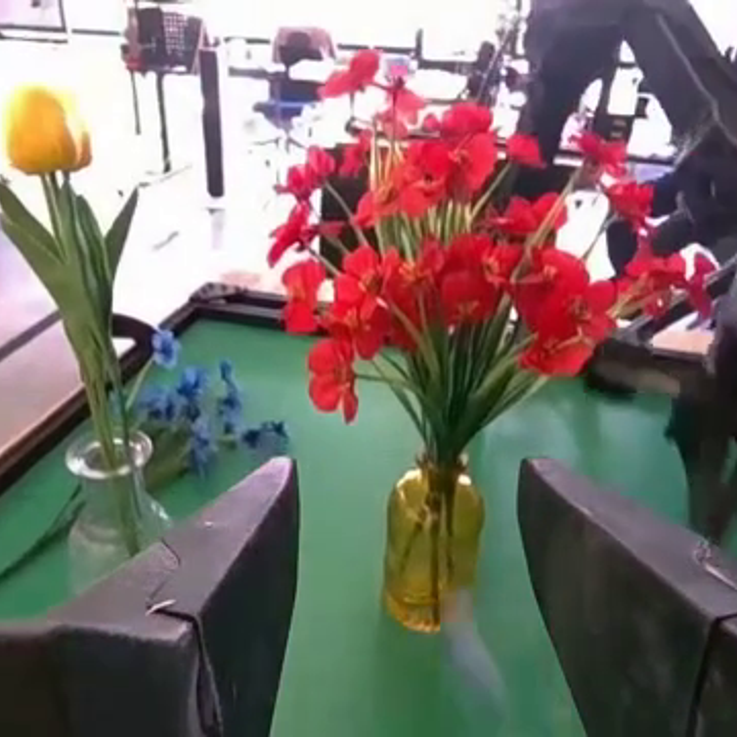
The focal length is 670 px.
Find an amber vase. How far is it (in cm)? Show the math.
Pixel: (435, 504)
Edge pixels: (387, 543), (477, 548)
Size in the image = sqrt((477 - 387)^2 + (548 - 543)^2) = 90 px
Real size: about 6.0 cm
Depth = focal length * real size / size in the image = 670 * 6.0 / 90 = 44.7 cm
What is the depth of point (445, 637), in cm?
45.6
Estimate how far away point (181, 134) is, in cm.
412.3
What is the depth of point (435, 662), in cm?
43.7
